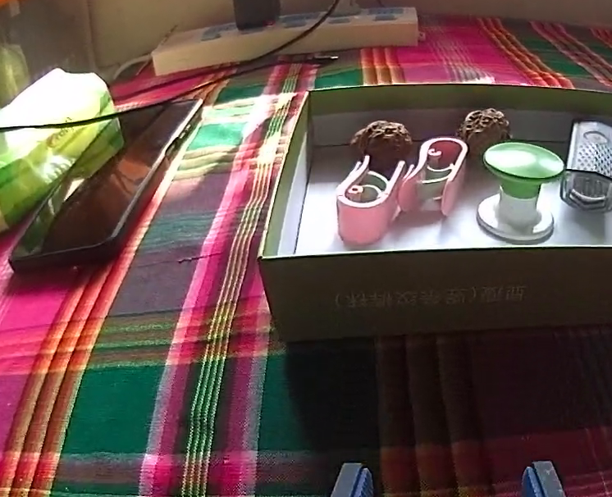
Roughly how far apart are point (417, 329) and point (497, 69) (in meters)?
0.297

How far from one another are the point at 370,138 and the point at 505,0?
16.33 inches

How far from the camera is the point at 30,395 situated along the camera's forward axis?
0.176 meters

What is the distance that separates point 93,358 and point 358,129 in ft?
0.572

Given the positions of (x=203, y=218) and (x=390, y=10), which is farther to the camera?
(x=390, y=10)

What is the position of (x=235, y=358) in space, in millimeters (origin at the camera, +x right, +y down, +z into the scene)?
(-25, 37, 171)

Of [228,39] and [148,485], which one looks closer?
[148,485]

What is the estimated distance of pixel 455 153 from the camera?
234 mm

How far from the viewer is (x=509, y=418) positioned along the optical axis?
134 millimetres

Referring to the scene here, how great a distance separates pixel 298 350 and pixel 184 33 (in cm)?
44.7

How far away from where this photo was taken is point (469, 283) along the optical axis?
0.145 metres

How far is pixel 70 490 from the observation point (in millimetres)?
141

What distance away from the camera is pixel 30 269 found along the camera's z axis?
0.778 ft

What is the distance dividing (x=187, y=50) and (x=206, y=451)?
41.3cm

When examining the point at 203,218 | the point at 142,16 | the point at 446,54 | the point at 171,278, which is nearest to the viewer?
the point at 171,278

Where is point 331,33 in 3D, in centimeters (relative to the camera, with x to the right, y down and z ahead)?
(1.3, -19.7, 43.5)

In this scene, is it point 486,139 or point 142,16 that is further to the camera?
point 142,16

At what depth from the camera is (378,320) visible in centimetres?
15.8

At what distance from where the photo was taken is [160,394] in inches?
6.50

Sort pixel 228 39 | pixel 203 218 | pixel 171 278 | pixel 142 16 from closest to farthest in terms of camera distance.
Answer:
pixel 171 278
pixel 203 218
pixel 228 39
pixel 142 16

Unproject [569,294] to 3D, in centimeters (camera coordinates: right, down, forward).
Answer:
(8.3, 1.3, 14.4)

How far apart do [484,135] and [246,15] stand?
32.4 cm

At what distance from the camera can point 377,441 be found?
0.449ft
